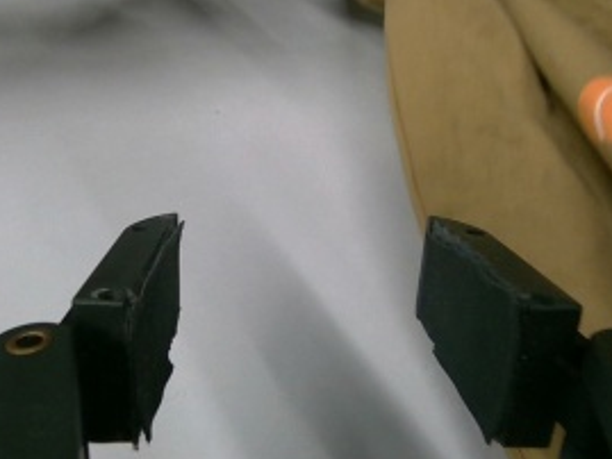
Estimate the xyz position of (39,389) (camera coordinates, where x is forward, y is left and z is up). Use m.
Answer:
(0.055, 0.031, -0.019)

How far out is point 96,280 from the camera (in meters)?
0.072

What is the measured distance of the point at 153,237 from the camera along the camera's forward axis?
8.7 cm

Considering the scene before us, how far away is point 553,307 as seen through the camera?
0.071 m

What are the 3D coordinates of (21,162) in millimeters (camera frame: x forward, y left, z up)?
(198, 121, 29)

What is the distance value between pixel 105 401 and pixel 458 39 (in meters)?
0.152

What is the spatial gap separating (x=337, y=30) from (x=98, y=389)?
18.8 centimetres

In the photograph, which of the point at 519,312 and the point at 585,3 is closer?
the point at 519,312

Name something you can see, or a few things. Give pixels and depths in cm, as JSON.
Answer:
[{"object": "trousers", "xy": [501, 112], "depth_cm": 15.6}]

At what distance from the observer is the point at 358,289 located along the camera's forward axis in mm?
154

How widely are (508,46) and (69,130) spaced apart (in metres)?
0.173

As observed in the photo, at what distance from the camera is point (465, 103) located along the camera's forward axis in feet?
0.519

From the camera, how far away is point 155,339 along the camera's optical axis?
79 millimetres

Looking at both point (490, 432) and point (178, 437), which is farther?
point (178, 437)

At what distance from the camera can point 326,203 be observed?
17.1cm

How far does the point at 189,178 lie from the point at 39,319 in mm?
72

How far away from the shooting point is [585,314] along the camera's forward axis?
4.48 inches

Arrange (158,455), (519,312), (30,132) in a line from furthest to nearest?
(30,132)
(158,455)
(519,312)
